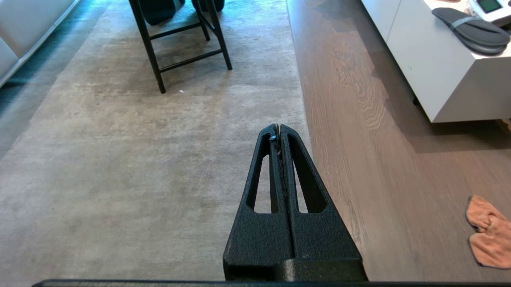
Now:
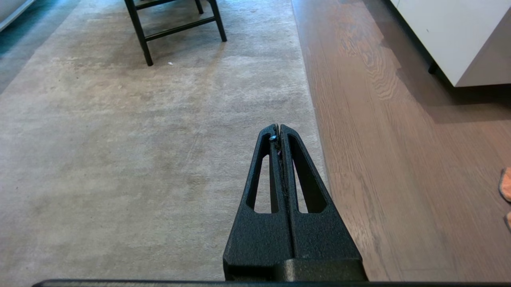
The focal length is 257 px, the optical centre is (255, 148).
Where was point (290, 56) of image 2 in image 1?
[289, 85]
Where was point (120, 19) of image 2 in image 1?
[133, 45]
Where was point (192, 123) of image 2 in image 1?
[202, 150]
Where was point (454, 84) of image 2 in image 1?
[431, 120]
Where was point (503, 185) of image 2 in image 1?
[469, 211]
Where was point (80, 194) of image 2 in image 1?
[108, 215]
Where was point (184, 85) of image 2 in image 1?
[194, 113]
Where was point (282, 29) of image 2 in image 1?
[282, 58]
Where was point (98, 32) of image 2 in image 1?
[113, 58]
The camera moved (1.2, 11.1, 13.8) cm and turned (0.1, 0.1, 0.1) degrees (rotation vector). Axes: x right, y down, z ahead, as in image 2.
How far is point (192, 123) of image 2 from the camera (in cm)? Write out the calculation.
Same point in image 1: (202, 150)
Lens distortion: small
With the camera's turn undone = (202, 150) rotated by (-0.1, -0.1, -0.1) degrees = (202, 151)
Disparity in y = 151 − 123 = 28 px
Pixels from centre = 151 − 148 = 3 px
Depth = (focal length × move down − pixels from centre × move ahead) ÷ disparity = (257 × 11.1 − 3 × 13.8) ÷ 28 = (2852.7 − 41.4) ÷ 28 = 2811.3 ÷ 28 = 100.4 cm
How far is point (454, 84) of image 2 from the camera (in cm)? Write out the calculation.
Same point in image 1: (431, 120)
Lens distortion: small
With the camera's turn undone = (431, 120) rotated by (-0.1, -0.1, -0.1) degrees = (430, 120)
Disparity in y = 120 − 84 = 36 px
Pixels from centre = 120 − 148 = -28 px
Depth = (focal length × move down − pixels from centre × move ahead) ÷ disparity = (257 × 11.1 − (-28) × 13.8) ÷ 36 = (2852.7 − (-386.4)) ÷ 36 = 3239.1 ÷ 36 = 90.0 cm
